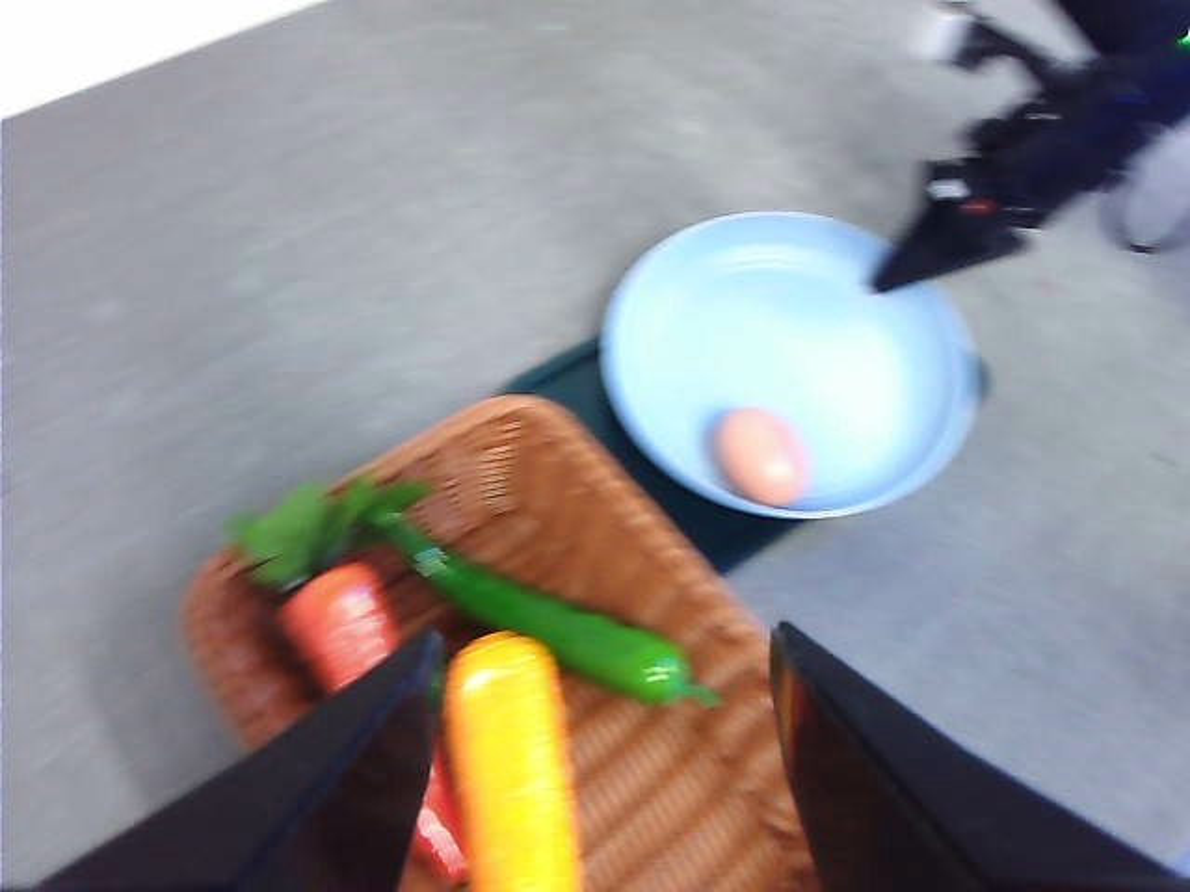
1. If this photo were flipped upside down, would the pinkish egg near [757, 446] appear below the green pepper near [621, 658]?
yes
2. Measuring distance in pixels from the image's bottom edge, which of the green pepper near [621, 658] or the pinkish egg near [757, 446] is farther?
the pinkish egg
